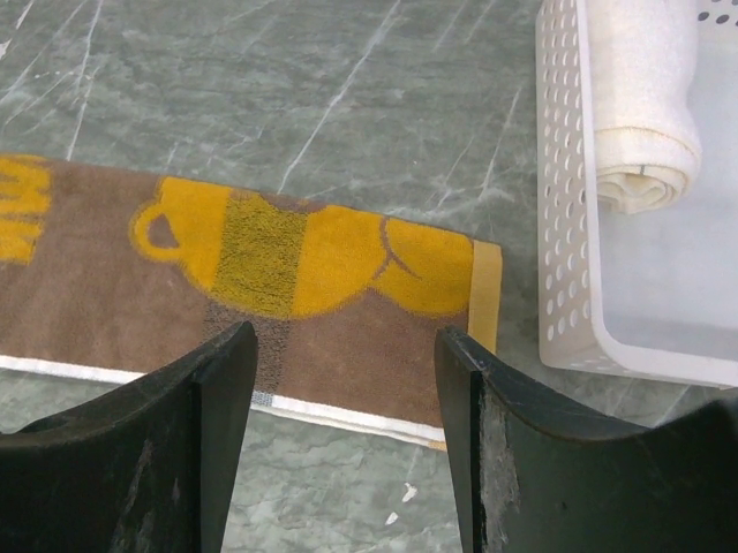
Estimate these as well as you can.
Q: Compared to the cream-white towel near column 641, row 31, is the white basket near column 692, row 288 down or up on screen?
Options: up | down
A: down
Q: Are the fingers to the right of the white basket near column 692, row 288?
Options: Yes | No
A: No
Q: Which side of the image should the cream-white towel near column 641, row 31 move toward to become horizontally centred?
Options: right | left
A: left
Q: fingertips short of the cream-white towel near column 641, row 31 after moving the gripper 21 in forward?
Options: Yes | No
A: No
